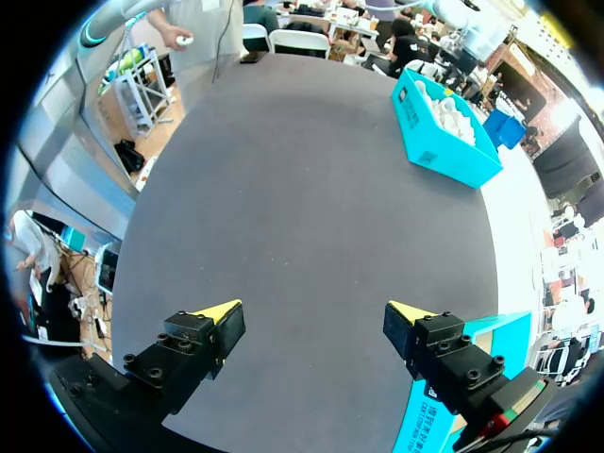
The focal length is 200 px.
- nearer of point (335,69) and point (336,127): point (336,127)
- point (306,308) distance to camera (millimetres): 310
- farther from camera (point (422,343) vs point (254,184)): point (254,184)
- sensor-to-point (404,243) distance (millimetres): 379
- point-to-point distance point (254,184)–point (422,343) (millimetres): 375
